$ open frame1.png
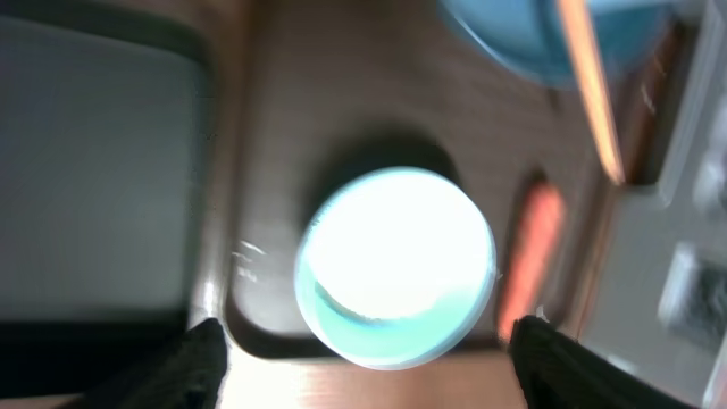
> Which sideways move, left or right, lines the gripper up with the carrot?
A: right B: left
A
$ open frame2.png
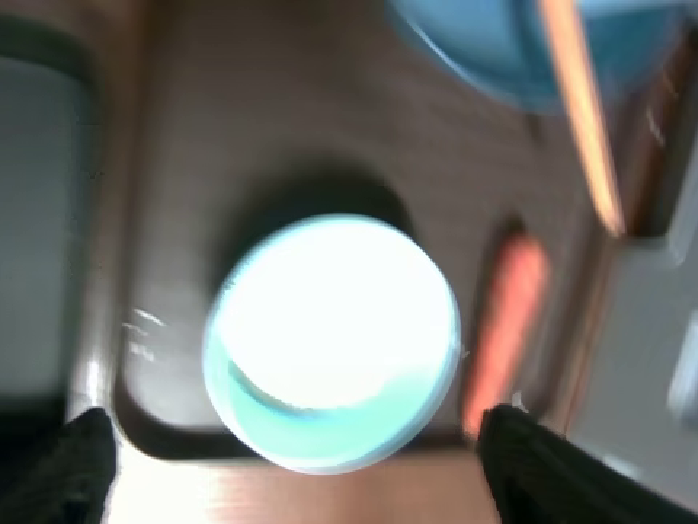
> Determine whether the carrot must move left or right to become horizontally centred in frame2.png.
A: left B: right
A
